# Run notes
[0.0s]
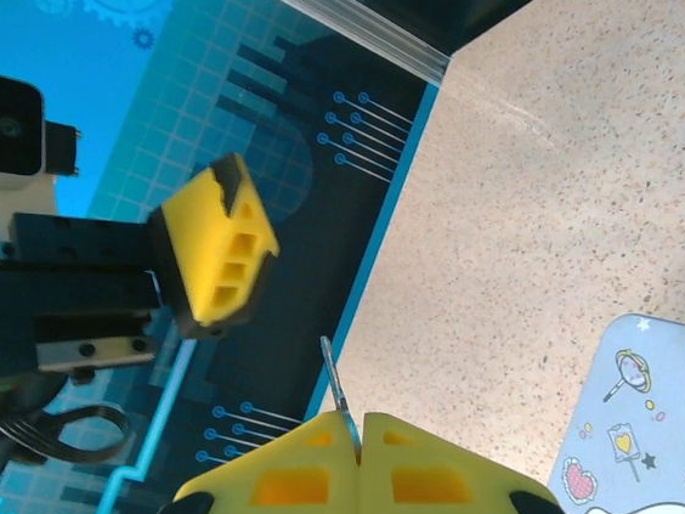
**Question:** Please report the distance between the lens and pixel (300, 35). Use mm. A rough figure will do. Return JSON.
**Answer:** {"result_mm": 754}

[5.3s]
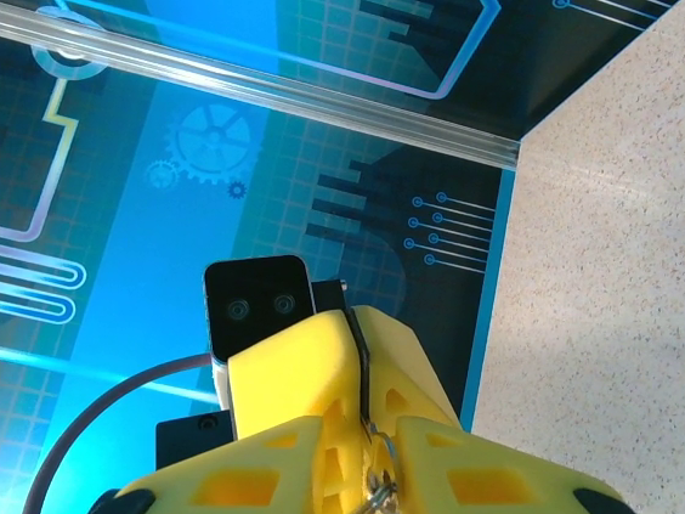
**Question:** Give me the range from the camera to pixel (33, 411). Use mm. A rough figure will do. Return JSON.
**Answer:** {"result_mm": 693}

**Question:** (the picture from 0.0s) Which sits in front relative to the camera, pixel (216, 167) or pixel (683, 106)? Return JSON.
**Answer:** {"result": "pixel (216, 167)"}

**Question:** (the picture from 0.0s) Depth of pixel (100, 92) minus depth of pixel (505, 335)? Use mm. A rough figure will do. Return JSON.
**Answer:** {"result_mm": 278}

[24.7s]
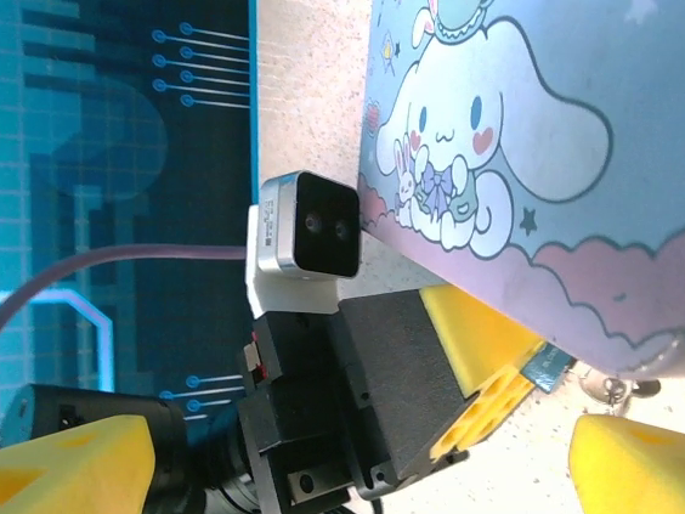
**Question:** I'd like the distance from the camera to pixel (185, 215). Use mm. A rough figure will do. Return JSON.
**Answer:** {"result_mm": 728}

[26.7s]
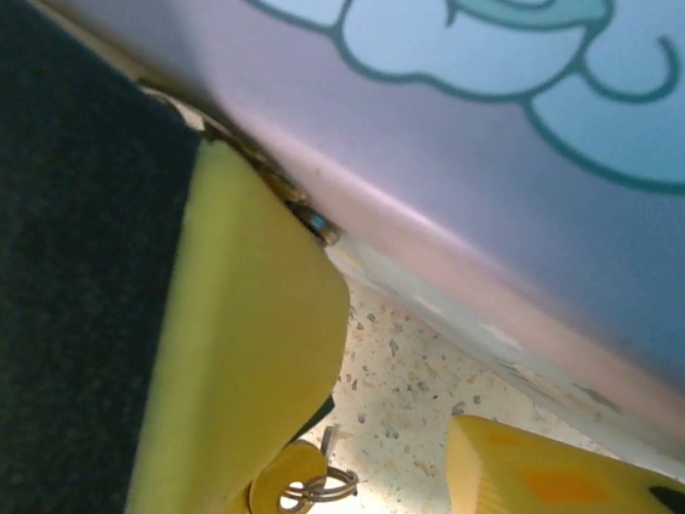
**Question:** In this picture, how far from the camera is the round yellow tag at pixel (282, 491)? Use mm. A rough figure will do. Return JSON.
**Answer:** {"result_mm": 77}

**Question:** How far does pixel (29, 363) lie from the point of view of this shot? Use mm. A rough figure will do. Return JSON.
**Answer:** {"result_mm": 32}

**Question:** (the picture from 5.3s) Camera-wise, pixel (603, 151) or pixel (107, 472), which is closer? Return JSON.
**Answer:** {"result": "pixel (603, 151)"}

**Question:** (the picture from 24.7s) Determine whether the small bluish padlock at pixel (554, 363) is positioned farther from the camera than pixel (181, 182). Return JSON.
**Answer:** {"result": false}

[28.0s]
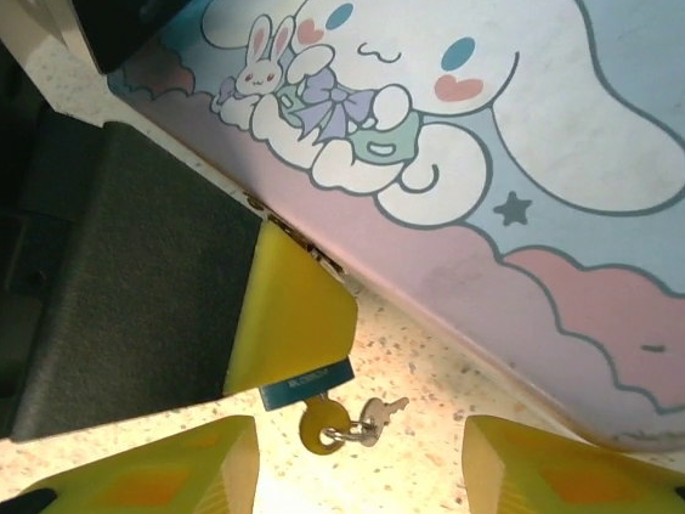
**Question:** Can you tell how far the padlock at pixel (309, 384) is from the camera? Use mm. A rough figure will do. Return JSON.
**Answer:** {"result_mm": 116}

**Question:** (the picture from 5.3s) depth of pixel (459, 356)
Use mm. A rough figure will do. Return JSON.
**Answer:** {"result_mm": 770}

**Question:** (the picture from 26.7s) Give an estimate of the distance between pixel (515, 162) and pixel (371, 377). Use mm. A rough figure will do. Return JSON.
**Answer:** {"result_mm": 100}

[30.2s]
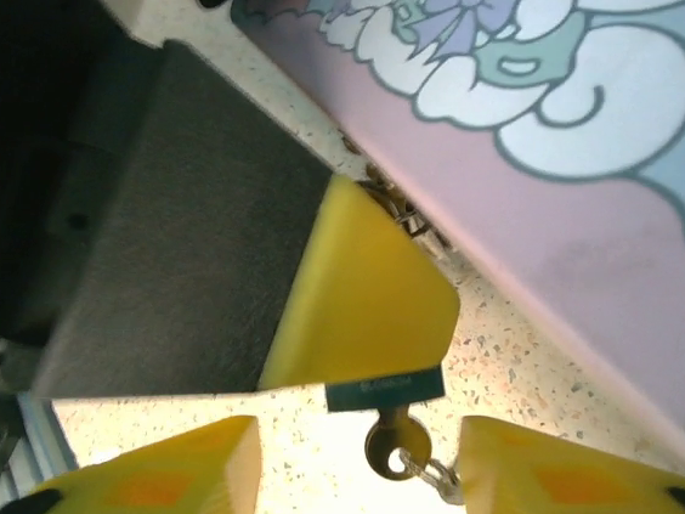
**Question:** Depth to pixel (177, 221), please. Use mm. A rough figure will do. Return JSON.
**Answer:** {"result_mm": 72}

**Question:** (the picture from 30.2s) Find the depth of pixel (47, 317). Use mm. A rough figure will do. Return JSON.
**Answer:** {"result_mm": 81}

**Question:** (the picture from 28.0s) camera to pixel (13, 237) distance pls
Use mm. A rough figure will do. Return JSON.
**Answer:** {"result_mm": 87}

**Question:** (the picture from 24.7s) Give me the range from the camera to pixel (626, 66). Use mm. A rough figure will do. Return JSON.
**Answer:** {"result_mm": 73}

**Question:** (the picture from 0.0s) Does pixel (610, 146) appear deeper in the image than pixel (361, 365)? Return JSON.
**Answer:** {"result": false}

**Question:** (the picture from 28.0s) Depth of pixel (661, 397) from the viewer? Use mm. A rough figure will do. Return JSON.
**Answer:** {"result_mm": 64}

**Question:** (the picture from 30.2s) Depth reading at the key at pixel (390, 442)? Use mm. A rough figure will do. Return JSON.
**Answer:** {"result_mm": 99}

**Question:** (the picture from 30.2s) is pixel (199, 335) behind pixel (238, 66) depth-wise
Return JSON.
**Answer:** {"result": false}

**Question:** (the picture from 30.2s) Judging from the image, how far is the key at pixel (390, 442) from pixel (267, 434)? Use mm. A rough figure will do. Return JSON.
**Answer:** {"result_mm": 122}

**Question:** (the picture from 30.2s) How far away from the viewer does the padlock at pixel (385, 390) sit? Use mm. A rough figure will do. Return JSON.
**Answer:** {"result_mm": 91}

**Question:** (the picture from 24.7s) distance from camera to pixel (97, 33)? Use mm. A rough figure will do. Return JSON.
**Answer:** {"result_mm": 681}

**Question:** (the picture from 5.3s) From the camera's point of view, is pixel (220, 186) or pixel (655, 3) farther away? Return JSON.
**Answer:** {"result": "pixel (220, 186)"}

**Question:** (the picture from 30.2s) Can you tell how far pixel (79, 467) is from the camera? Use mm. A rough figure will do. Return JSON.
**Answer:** {"result_mm": 290}

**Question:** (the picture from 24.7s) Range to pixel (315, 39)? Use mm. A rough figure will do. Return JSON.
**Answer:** {"result_mm": 477}

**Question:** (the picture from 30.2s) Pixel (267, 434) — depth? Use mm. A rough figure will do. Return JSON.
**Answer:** {"result_mm": 207}

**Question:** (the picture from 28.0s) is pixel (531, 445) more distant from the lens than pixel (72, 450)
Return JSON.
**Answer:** {"result": false}

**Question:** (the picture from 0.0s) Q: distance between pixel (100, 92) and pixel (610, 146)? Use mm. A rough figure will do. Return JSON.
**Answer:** {"result_mm": 647}

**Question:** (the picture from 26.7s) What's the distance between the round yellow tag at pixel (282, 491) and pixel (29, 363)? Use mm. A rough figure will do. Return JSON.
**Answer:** {"result_mm": 55}

